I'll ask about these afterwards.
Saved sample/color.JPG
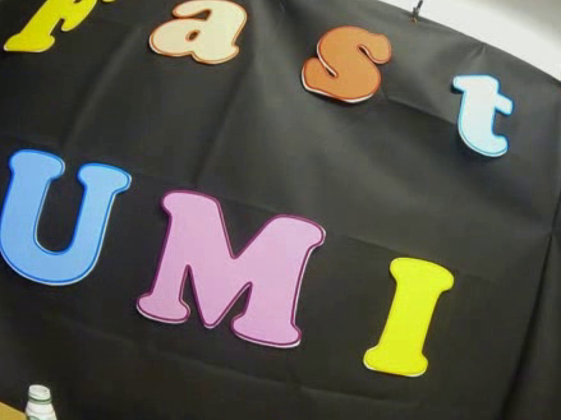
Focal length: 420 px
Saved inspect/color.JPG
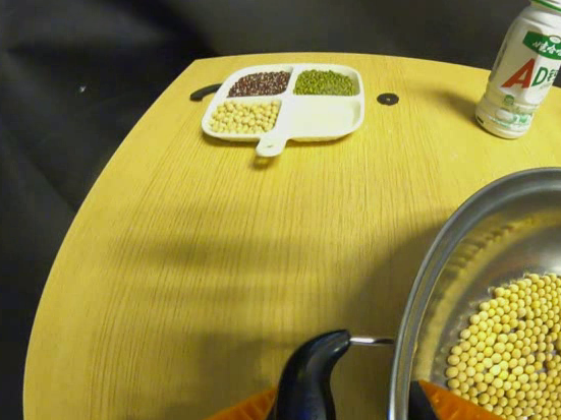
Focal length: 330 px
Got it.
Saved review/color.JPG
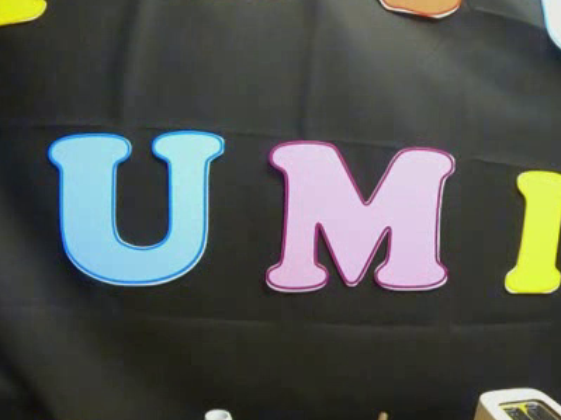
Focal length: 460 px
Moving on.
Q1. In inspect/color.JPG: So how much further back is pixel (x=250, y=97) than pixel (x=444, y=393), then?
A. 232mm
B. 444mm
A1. A

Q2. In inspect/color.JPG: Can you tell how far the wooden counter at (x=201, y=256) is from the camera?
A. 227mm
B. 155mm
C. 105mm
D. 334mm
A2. A

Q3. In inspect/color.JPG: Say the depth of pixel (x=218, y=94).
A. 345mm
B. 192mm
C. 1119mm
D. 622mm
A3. A

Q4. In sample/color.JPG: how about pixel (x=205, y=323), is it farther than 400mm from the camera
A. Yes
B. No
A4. A

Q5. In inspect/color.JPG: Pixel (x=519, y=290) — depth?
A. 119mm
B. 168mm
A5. B

